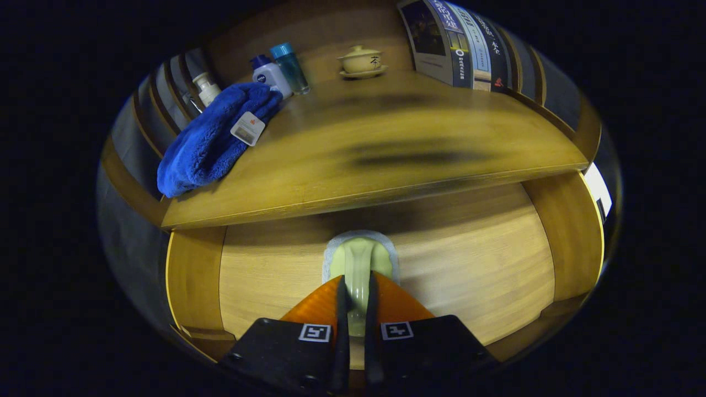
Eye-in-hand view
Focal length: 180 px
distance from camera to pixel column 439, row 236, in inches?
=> around 7.3 in
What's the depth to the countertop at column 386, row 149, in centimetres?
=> around 12.2 cm
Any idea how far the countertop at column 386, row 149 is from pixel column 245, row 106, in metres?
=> around 0.182 m
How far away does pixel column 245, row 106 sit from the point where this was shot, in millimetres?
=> around 152 mm
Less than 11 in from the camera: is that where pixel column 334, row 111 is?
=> yes
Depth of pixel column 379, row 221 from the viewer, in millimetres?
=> around 210 mm
